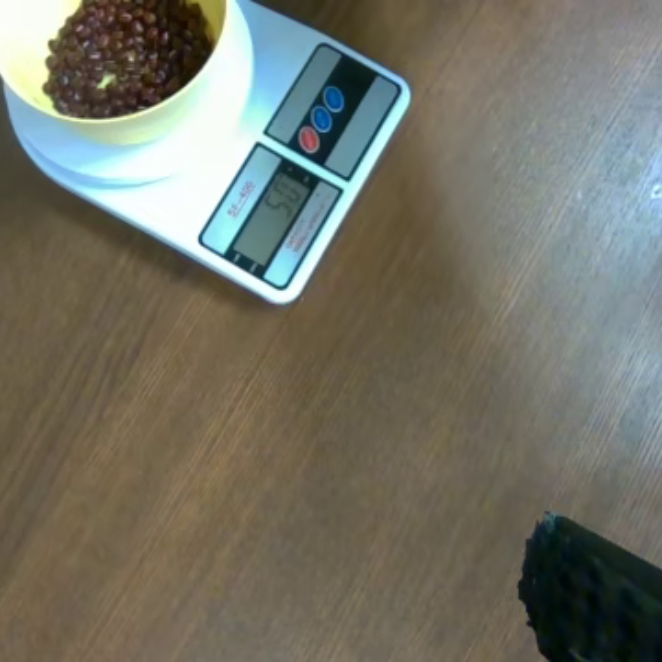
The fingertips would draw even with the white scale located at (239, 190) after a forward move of 0.261 metres.
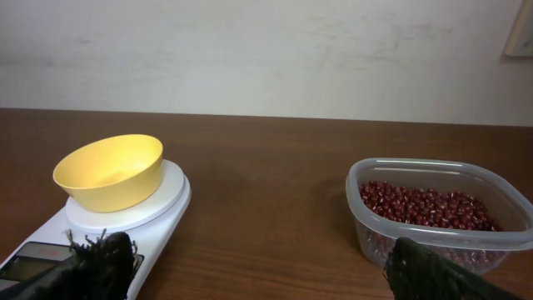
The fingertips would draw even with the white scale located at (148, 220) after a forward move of 0.172 metres.
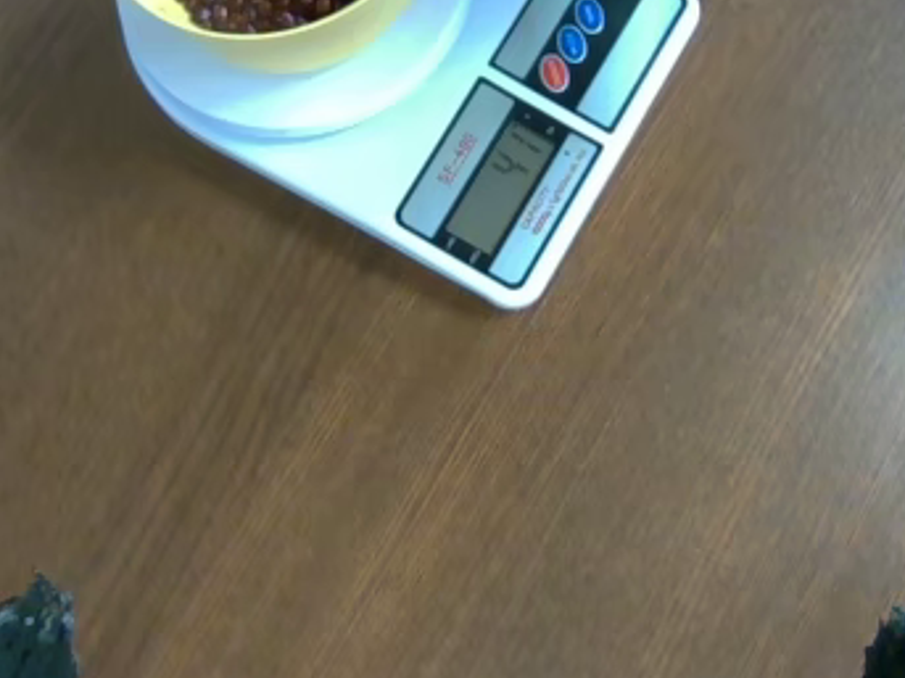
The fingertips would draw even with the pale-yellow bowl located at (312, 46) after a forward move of 0.233 metres.
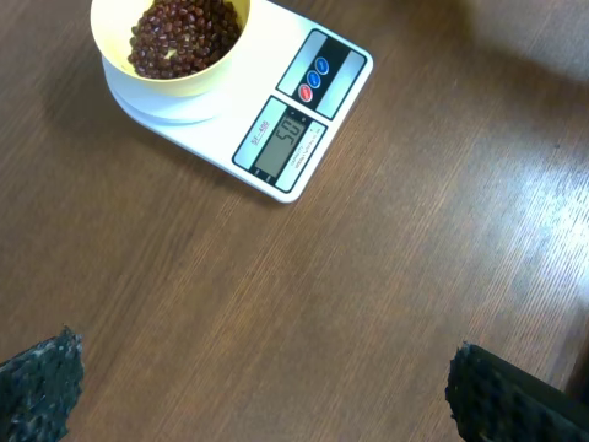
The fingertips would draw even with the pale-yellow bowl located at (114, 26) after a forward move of 0.272 metres.
